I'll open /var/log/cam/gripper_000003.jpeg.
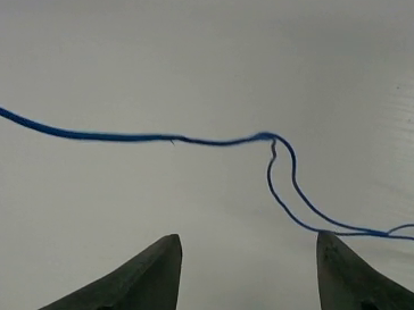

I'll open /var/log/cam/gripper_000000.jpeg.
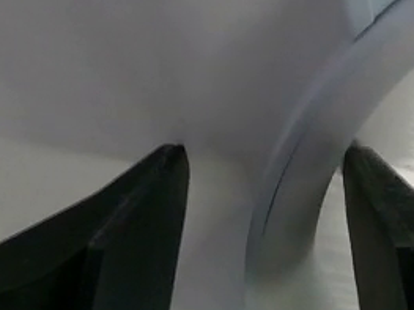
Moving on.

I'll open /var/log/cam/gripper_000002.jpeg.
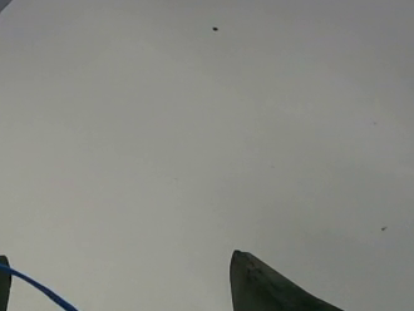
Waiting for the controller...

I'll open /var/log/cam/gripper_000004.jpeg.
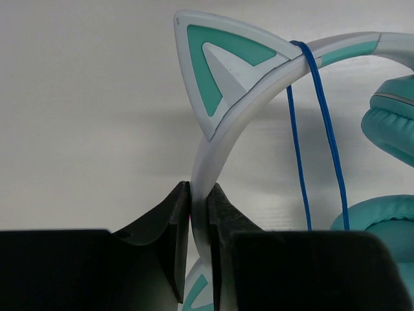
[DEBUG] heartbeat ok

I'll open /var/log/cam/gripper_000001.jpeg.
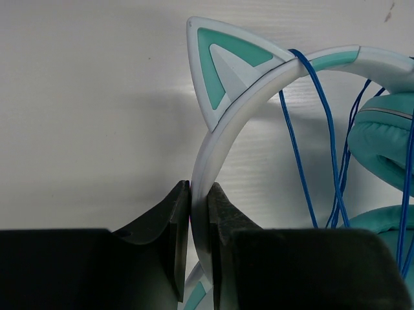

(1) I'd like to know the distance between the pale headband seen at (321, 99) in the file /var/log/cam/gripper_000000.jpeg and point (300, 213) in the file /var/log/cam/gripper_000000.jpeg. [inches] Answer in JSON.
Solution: {"value_in": 1.1}
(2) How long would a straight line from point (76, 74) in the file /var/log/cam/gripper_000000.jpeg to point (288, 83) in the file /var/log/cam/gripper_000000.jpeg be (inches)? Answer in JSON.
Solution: {"value_in": 1.9}
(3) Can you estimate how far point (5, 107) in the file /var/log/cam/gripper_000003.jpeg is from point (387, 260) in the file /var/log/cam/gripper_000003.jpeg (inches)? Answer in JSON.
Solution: {"value_in": 11.0}
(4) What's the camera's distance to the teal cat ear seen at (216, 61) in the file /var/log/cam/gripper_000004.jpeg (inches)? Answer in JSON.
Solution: {"value_in": 4.1}
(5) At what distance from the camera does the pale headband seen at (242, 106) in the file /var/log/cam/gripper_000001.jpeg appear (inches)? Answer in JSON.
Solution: {"value_in": 4.5}
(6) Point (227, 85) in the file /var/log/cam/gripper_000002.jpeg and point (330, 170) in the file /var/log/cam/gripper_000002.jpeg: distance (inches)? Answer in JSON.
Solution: {"value_in": 4.1}
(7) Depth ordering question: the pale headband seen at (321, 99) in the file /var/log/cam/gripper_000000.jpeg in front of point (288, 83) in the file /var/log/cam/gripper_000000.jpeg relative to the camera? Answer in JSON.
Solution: {"value": true}
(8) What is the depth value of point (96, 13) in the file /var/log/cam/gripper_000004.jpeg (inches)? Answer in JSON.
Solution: {"value_in": 10.0}
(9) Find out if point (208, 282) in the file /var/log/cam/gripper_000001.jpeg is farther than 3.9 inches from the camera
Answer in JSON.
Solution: {"value": true}
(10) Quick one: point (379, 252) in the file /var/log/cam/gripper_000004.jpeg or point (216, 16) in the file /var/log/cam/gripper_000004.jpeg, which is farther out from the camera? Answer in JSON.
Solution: {"value": "point (216, 16) in the file /var/log/cam/gripper_000004.jpeg"}
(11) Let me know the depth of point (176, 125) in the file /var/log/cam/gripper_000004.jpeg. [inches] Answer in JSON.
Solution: {"value_in": 10.5}
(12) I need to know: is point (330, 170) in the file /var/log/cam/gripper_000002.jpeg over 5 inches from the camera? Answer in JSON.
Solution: {"value": true}
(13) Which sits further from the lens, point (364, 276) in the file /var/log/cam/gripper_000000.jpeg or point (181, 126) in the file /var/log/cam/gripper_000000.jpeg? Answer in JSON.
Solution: {"value": "point (181, 126) in the file /var/log/cam/gripper_000000.jpeg"}
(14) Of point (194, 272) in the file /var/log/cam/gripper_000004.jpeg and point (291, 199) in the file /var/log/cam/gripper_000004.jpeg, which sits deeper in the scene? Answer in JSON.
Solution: {"value": "point (291, 199) in the file /var/log/cam/gripper_000004.jpeg"}
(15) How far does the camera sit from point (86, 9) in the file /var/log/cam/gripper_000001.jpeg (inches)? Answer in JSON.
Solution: {"value_in": 7.1}
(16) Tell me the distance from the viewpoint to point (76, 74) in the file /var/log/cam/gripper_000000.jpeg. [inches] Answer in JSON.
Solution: {"value_in": 5.8}
